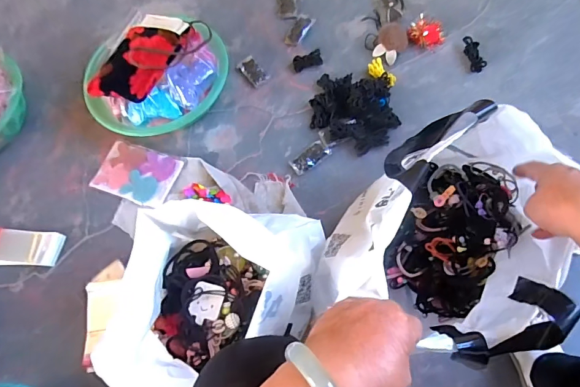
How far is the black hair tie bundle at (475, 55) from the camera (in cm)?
72.5
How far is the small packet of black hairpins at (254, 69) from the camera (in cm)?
73.6
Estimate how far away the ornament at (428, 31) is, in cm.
73.6
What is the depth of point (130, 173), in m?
0.668
